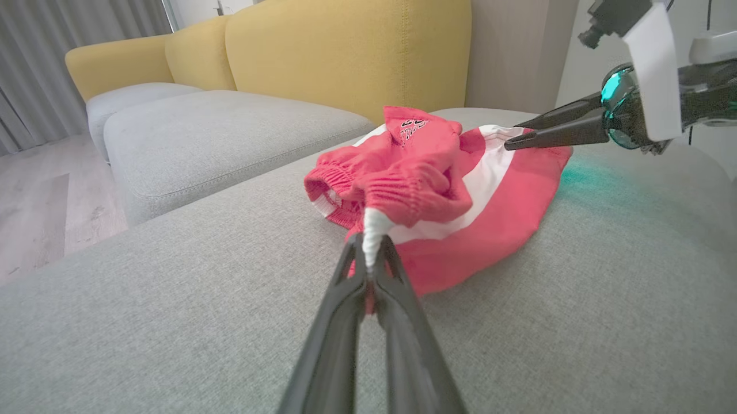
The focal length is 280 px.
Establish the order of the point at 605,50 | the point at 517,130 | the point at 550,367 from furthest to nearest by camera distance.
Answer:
1. the point at 605,50
2. the point at 517,130
3. the point at 550,367

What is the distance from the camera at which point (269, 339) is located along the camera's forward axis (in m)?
0.16

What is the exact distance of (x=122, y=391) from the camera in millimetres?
137

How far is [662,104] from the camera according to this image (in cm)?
18.0

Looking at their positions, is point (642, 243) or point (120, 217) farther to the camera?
point (120, 217)

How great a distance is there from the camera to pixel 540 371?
5.55 inches

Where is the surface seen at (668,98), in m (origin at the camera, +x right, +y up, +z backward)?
(0.201, 0.082, -0.177)

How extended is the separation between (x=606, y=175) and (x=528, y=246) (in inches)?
7.24

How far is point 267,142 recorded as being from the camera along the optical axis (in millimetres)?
572

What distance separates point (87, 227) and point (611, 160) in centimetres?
155.6

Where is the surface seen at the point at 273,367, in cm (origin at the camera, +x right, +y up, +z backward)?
(-4.9, -7.7, -14.5)

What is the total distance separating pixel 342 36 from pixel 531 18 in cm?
48.7

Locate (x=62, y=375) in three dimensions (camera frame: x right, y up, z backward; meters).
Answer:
(-0.172, -0.088, -0.146)

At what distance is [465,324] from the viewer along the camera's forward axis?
0.16 meters

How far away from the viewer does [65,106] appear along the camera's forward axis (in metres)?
2.33

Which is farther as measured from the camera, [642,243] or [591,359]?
[642,243]

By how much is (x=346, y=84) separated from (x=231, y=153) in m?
0.42

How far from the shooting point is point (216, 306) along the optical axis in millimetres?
178

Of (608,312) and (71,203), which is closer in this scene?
(608,312)

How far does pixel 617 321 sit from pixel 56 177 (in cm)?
243.1

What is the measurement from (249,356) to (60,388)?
0.10 metres

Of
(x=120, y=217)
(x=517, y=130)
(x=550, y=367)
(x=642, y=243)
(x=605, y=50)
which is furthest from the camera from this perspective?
(x=120, y=217)

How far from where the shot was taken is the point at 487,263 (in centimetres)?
19.2
